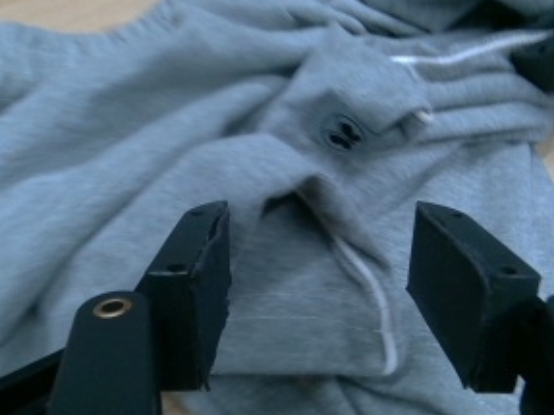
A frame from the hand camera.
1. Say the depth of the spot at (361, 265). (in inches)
5.6in
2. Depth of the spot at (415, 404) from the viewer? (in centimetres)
11.7cm
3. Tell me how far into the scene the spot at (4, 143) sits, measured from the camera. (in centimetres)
16.9cm
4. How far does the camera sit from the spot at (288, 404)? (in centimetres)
11.7cm
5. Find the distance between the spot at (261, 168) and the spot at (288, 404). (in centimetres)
7.2cm
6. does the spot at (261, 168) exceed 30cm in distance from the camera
no
